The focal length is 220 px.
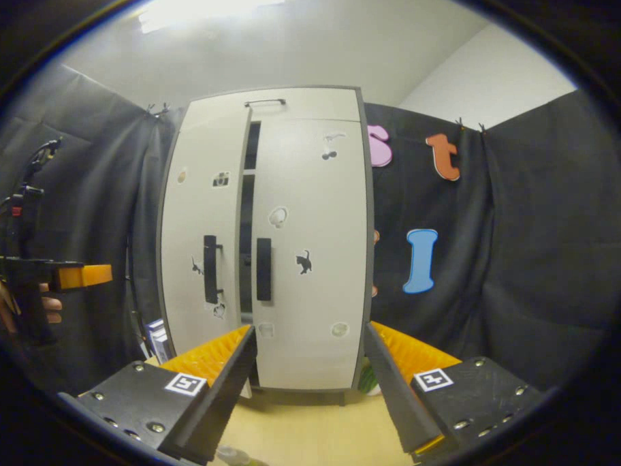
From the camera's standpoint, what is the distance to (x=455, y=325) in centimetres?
84.3

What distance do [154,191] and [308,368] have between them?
103.5 centimetres

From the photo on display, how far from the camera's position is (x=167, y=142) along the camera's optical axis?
0.856m

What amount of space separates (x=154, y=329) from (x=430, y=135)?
1415 millimetres

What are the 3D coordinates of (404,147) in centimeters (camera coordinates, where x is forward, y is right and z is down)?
(85.2, 42.3, -43.8)

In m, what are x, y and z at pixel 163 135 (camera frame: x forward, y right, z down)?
(0.843, -0.768, -0.587)

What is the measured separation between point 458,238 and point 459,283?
0.238 meters

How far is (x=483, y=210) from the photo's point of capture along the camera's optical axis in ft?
2.735

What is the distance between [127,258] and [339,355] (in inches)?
40.67

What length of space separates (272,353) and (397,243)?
0.666 metres

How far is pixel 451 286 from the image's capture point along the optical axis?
32.86 inches

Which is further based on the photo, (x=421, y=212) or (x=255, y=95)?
(x=421, y=212)

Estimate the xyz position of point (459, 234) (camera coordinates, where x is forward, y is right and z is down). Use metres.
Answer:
(0.849, 0.694, 0.002)

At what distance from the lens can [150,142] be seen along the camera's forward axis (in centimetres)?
81.0

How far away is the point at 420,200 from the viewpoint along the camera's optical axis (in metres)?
0.849

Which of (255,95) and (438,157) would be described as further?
(438,157)

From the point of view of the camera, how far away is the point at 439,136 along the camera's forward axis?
865 mm

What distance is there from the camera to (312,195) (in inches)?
18.02

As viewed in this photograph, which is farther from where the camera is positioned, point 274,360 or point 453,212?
point 453,212

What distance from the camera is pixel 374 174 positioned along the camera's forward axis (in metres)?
0.842

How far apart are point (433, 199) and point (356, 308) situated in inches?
27.54

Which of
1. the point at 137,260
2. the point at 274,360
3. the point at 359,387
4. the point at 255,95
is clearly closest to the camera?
the point at 274,360

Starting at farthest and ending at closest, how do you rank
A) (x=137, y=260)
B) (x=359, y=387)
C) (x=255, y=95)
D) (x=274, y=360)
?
(x=137, y=260)
(x=359, y=387)
(x=255, y=95)
(x=274, y=360)
